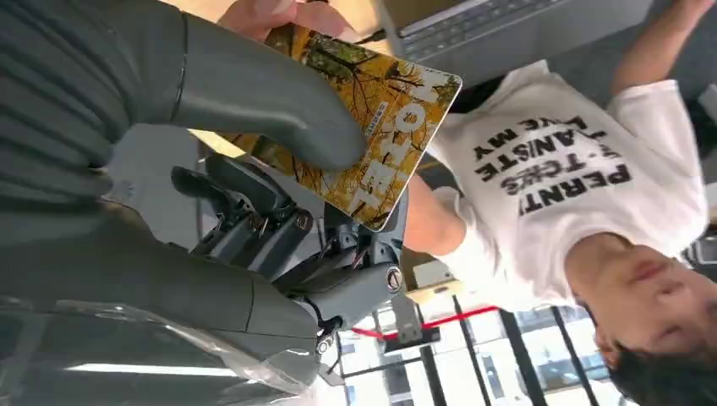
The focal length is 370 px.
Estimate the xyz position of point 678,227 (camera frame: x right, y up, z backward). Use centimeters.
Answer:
(49.4, -3.4, -56.1)

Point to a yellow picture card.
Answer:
[372,127]

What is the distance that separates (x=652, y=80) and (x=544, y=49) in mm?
232

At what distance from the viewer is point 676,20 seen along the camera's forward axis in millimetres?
517

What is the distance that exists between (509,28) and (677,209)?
1.276 feet

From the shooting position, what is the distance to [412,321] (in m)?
3.00

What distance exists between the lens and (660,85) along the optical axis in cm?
60.5

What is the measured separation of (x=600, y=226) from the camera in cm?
57.0

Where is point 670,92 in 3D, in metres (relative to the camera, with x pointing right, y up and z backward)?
(0.520, 0.189, -0.604)

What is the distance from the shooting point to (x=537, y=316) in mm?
4227

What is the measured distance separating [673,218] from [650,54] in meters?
0.26

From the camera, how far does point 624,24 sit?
512 mm

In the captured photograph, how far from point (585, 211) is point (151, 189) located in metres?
1.15

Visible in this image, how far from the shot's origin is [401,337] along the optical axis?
117.86 inches

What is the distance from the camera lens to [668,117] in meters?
0.60
